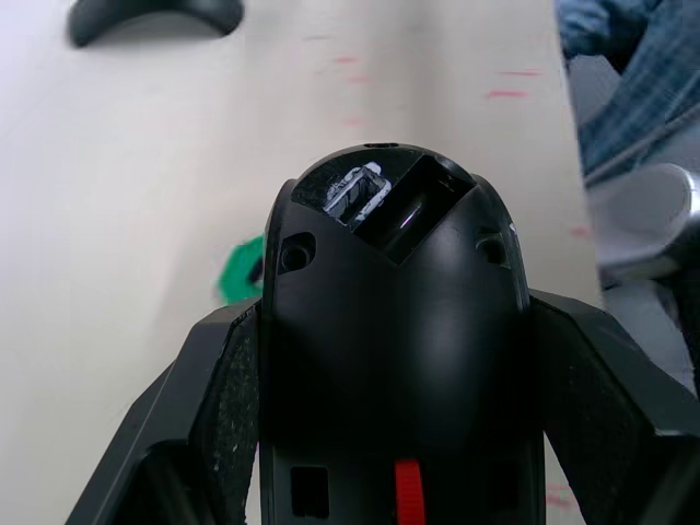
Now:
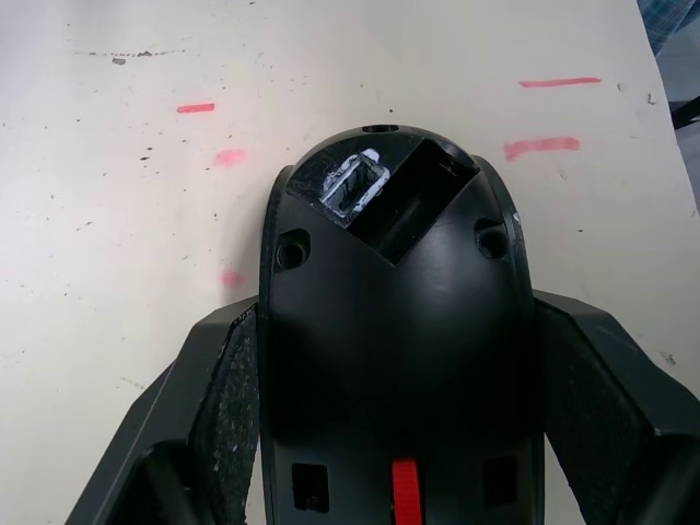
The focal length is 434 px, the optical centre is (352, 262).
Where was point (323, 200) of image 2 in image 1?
moved
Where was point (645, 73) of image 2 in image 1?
[561, 79]
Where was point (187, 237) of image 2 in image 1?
[335, 106]
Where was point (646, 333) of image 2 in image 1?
[545, 170]
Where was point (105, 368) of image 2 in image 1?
[289, 146]
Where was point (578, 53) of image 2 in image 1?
[530, 68]
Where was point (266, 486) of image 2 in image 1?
on the gripper
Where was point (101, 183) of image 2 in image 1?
[297, 82]
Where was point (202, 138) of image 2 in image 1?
[347, 73]
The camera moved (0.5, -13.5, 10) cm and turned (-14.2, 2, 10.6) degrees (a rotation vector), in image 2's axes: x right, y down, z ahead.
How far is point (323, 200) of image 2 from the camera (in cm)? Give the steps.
Same point in image 1: it moved, so can't triangulate
Depth by eye: about 9.1 cm
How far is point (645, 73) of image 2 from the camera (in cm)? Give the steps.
Same point in image 1: (561, 79)
Lens distortion: small
With the camera's turn undone = (561, 79) rotated by (14.2, -2, -10.6) degrees = (522, -103)
Parallax in y = -103 - 73 = -176 px
Pixels from centre = -103 - 262 = -365 px
Depth = (focal length * move down - pixels from centre * move ahead) / parallax = (434 * (-13.5) - (-365) * 10) / (-176) = (-5859 - (-3650)) / (-176) = -2209 / (-176) = 12.6 cm
